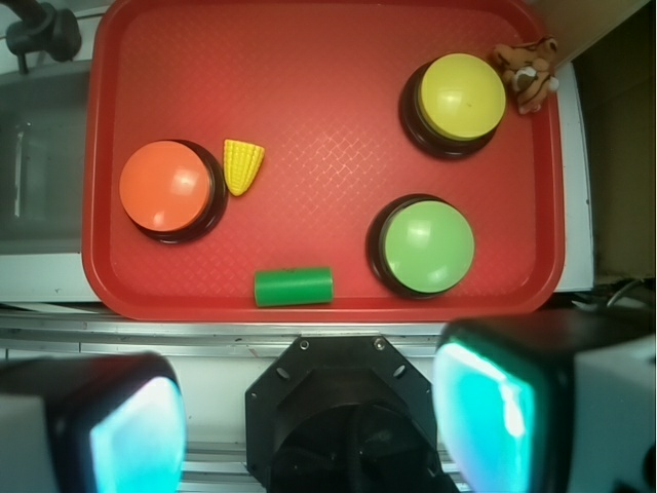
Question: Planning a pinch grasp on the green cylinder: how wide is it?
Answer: ~0.029 meters.

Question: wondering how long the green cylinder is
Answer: ~0.063 meters.

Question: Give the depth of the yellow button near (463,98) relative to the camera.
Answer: ~0.263 meters.

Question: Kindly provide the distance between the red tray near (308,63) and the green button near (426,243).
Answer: ~0.195 meters.

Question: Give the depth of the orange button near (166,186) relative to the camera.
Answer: ~0.260 meters.

